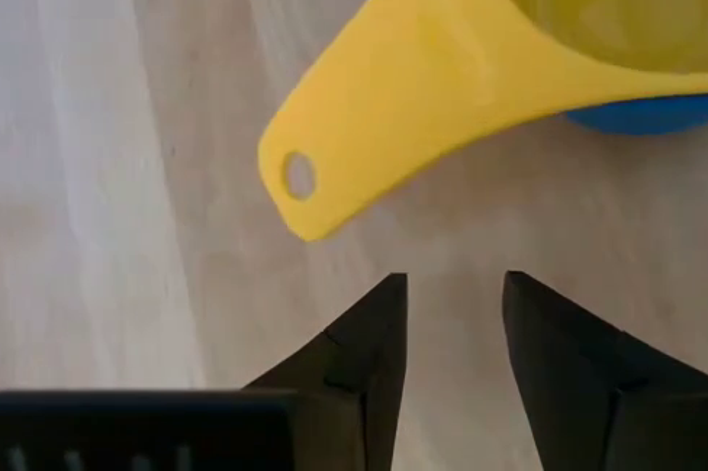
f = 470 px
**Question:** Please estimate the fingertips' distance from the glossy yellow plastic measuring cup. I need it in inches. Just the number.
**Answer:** 2.3

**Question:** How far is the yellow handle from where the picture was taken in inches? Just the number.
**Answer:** 3.4

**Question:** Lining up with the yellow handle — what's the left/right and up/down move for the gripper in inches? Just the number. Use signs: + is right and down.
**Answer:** -0.3, -2.0

